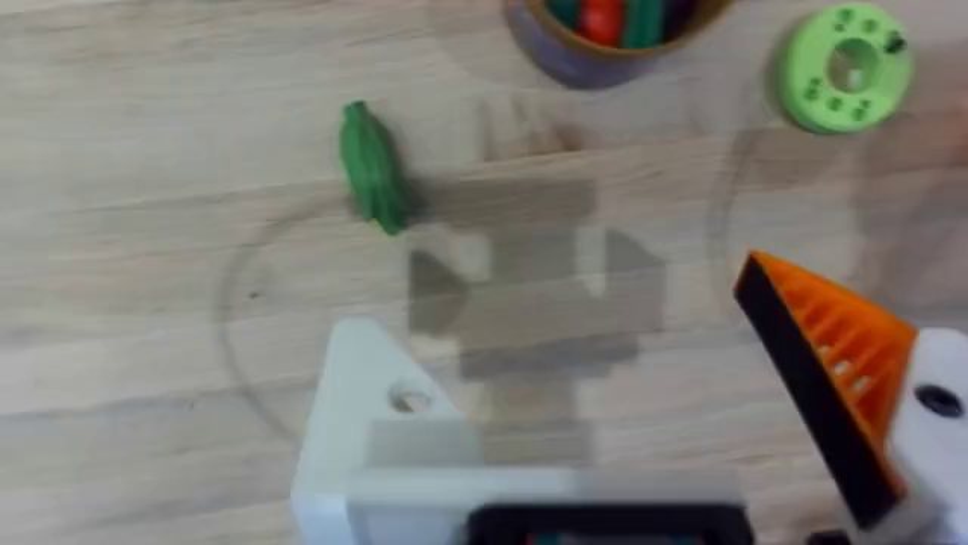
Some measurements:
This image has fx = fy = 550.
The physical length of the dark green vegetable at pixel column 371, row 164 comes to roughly 9.8 centimeters.
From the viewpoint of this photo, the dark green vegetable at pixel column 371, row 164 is 38.6 centimeters away.
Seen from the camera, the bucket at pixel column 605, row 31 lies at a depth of 35.6 centimeters.
